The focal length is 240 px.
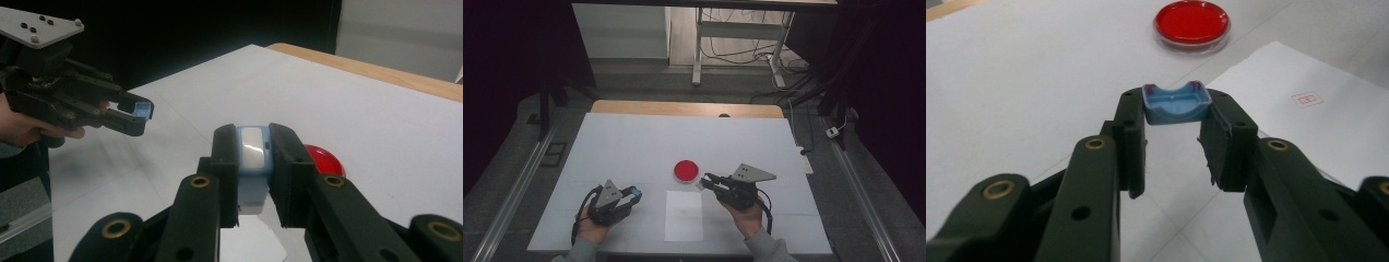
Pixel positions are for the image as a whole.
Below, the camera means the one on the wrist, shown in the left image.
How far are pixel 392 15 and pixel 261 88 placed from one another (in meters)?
1.396

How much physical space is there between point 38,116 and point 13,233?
3.795ft

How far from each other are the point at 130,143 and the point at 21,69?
0.532 feet

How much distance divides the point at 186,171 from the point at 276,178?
0.220 metres

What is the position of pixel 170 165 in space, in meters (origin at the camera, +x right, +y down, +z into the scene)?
(-0.079, 0.045, 0.306)

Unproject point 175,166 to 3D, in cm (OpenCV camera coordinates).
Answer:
(-7.1, 4.6, 30.3)

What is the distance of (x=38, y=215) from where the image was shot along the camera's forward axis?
1.059 metres

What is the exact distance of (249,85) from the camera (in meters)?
0.449

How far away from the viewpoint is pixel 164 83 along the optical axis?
0.504m

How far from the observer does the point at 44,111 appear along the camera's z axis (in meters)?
0.220

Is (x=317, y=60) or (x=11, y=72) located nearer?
(x=11, y=72)

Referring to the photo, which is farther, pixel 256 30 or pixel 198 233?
pixel 256 30

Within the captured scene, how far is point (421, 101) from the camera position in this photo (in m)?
0.337

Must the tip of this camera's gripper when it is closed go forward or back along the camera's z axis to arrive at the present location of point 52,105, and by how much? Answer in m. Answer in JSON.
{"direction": "forward", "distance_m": 0.104}

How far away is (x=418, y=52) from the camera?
1.363 metres

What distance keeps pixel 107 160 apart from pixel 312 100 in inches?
12.59

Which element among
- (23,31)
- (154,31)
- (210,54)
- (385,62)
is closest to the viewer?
(23,31)

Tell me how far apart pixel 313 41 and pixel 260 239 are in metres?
1.257

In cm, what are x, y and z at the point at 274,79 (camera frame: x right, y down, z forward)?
(8.4, -9.9, 45.6)

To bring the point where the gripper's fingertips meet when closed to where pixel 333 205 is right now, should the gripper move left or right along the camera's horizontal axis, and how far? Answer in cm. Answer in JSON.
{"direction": "right", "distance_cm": 1.7}

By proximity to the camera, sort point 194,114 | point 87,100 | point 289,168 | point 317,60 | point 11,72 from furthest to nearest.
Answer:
point 317,60
point 194,114
point 87,100
point 11,72
point 289,168

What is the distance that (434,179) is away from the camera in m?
0.235

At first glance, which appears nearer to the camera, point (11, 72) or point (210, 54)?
point (11, 72)

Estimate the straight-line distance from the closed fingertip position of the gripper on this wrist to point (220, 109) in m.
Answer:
0.287

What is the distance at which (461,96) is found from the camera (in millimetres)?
364

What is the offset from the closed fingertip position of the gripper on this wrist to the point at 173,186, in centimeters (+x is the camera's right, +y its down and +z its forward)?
(-7.7, 5.8, 16.5)

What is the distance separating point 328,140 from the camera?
0.301 meters
